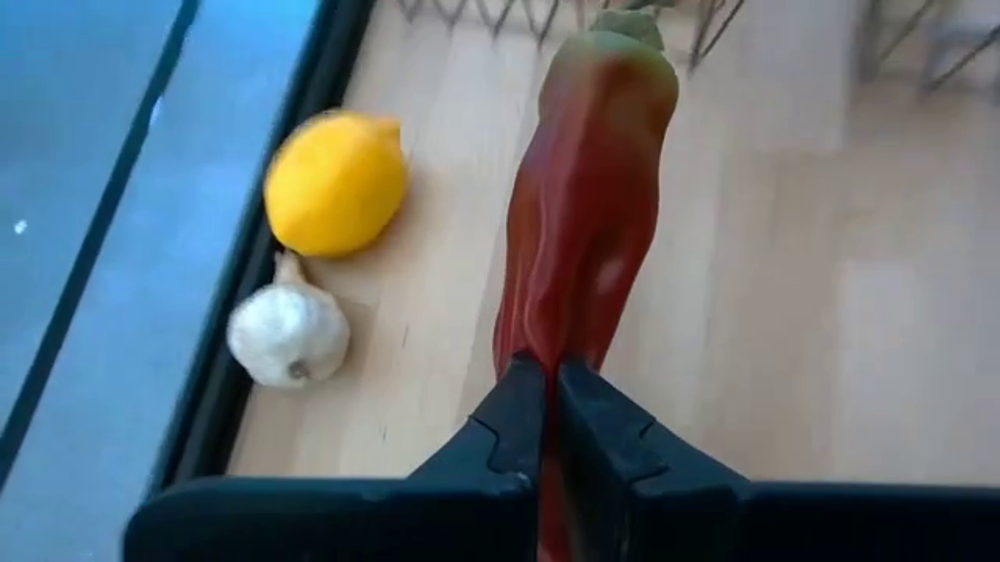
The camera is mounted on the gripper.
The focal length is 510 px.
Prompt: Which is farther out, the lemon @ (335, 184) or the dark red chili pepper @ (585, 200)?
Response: The lemon.

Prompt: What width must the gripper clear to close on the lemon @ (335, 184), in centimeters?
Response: 5.8cm.

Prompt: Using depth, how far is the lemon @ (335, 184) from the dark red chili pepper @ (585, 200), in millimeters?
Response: 135mm.

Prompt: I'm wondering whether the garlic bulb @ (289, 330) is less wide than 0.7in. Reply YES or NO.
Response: NO.

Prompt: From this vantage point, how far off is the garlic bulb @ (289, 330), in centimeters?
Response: 19.2cm.

